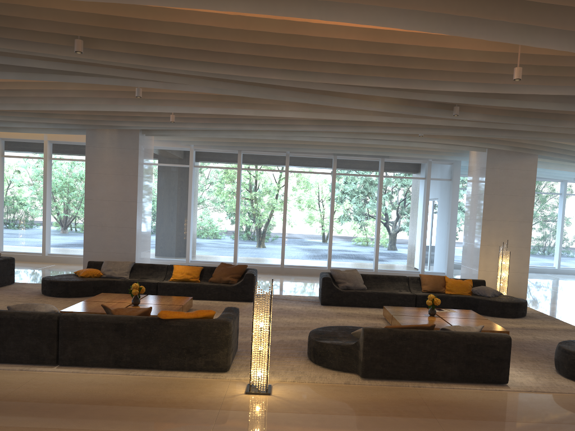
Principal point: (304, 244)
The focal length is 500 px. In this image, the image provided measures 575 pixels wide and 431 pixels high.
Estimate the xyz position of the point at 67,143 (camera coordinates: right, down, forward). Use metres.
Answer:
(-6.86, -2.90, 14.37)

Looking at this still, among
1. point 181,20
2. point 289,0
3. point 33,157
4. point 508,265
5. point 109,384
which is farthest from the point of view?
point 33,157

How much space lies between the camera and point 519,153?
39.5ft

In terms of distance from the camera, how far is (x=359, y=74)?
6211 millimetres

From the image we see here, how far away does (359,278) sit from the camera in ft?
34.0

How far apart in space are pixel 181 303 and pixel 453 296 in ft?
17.3

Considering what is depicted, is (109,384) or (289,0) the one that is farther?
(109,384)

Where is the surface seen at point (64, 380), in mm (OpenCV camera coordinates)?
(-2466, 1395, 5107)

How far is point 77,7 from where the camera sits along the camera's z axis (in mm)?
5242

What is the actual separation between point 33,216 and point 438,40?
42.5 feet

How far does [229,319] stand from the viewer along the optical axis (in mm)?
5677

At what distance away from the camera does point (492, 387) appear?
551 cm

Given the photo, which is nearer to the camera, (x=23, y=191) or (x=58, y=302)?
(x=58, y=302)

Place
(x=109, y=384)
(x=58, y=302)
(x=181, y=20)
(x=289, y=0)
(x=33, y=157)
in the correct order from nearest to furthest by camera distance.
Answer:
(x=289, y=0) < (x=109, y=384) < (x=181, y=20) < (x=58, y=302) < (x=33, y=157)

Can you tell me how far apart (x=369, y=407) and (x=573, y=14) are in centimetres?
404

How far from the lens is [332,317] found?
879 centimetres

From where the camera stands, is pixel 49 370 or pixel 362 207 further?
pixel 362 207

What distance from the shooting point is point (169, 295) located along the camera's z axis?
9.72 metres

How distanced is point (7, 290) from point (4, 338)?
503cm

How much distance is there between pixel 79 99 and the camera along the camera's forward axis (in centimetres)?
899

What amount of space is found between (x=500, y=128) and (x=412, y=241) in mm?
6264

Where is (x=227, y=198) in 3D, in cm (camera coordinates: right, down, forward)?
(-226, -133, 1459)

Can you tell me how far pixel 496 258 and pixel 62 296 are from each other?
967 centimetres
